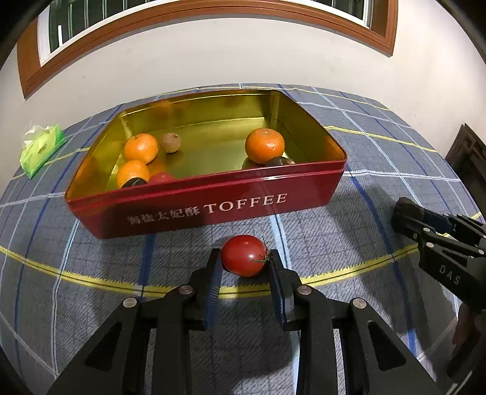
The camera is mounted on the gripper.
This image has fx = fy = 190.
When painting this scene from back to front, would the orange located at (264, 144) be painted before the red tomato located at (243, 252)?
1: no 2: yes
2: yes
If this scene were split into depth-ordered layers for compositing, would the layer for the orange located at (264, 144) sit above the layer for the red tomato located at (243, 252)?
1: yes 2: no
2: no
